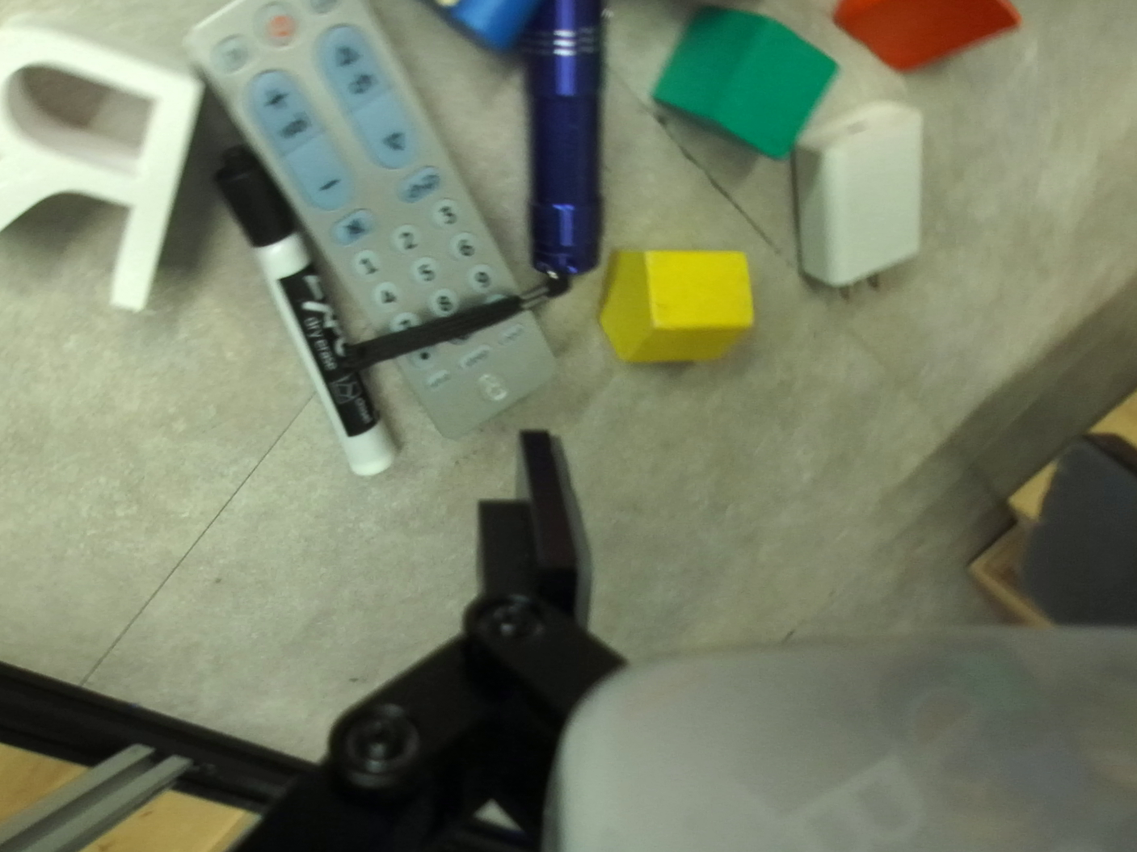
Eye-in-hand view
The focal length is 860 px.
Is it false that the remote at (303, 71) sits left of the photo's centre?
No
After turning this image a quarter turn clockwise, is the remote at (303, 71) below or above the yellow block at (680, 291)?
Above
